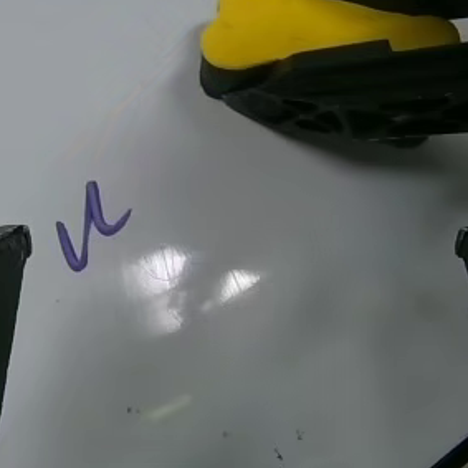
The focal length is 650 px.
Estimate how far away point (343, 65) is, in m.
0.153
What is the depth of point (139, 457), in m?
0.141
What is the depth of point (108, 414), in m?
0.144
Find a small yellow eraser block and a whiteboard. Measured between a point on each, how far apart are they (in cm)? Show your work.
Small yellow eraser block: pixel (268, 20), depth: about 16.9 cm
Whiteboard: pixel (262, 354), depth: about 15.5 cm
Difference in the image plane: about 8.4 cm
Depth difference = 16.9 - 15.5 = 1.4 cm
Distance = sqrt(difference in the image plane^2 + depth difference^2) = sqrt(8.4^2 + 1.4^2) = 8.5 cm
